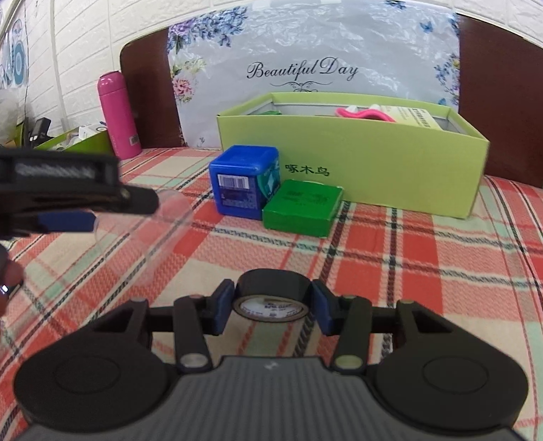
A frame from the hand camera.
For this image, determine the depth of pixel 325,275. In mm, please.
approximately 189 millimeters
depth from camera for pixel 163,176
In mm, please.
approximately 366 millimeters
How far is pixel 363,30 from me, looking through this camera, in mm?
approximately 284 millimeters
